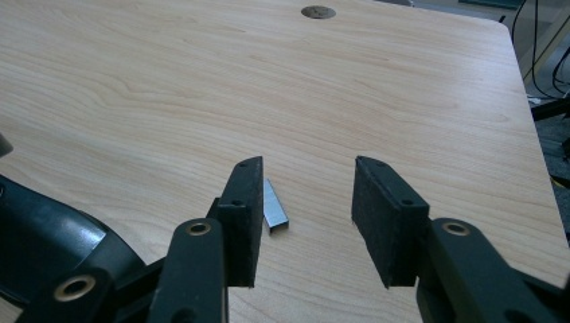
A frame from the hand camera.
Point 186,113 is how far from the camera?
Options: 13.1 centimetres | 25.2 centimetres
25.2 centimetres
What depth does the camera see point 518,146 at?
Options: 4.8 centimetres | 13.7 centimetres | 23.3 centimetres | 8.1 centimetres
23.3 centimetres
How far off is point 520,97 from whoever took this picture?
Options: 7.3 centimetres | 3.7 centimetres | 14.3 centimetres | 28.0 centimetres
28.0 centimetres
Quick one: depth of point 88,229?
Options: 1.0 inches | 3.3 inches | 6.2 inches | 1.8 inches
6.2 inches
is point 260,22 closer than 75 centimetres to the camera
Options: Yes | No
Yes
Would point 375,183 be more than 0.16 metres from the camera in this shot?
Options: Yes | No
No
